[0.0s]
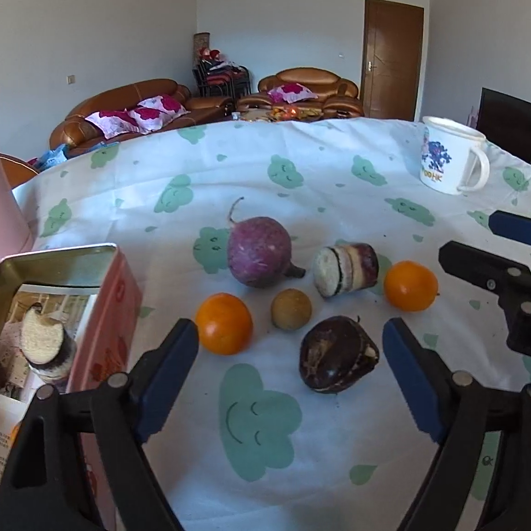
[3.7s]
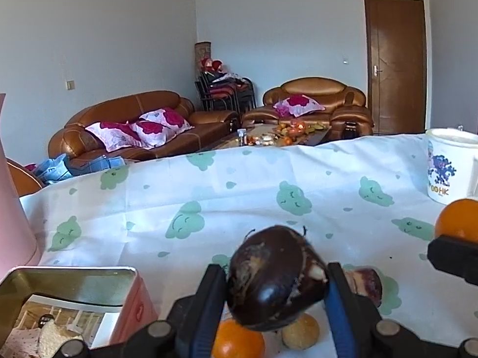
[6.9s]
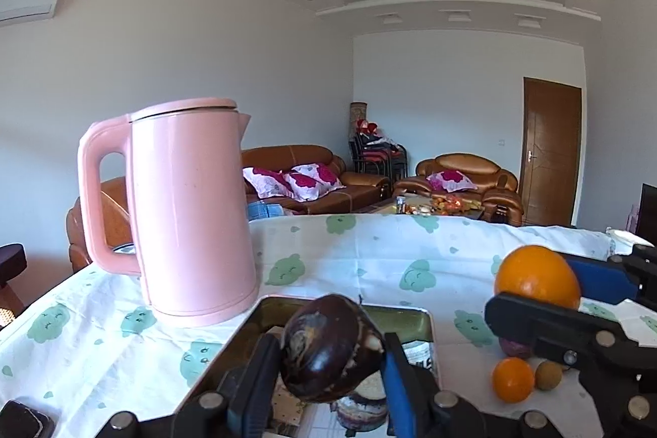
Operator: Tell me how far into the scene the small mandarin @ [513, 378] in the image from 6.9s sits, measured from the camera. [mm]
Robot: 191 mm, roughly.
